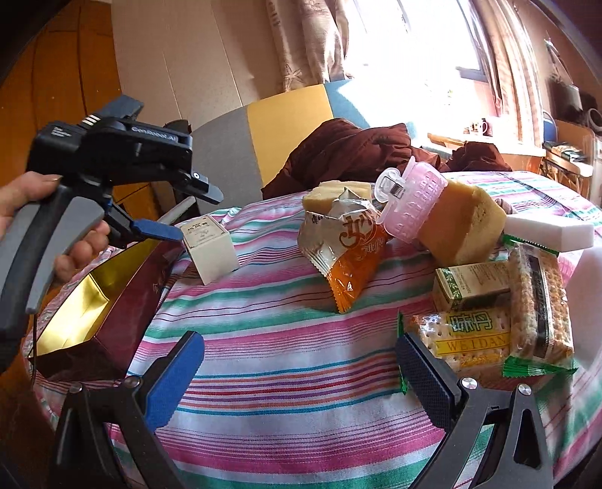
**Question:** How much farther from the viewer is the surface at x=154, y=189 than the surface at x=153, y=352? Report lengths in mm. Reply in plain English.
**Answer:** The additional distance from the camera to the surface at x=154, y=189, beyond the surface at x=153, y=352, is 1160 mm.

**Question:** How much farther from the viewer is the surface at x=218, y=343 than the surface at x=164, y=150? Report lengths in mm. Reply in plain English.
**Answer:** The additional distance from the camera to the surface at x=218, y=343, beyond the surface at x=164, y=150, is 49 mm.

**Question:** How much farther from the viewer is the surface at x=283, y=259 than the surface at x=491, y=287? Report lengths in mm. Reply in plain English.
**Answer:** The additional distance from the camera to the surface at x=283, y=259, beyond the surface at x=491, y=287, is 158 mm.

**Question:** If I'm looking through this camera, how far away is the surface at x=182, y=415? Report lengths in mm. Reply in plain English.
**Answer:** The depth of the surface at x=182, y=415 is 122 mm.

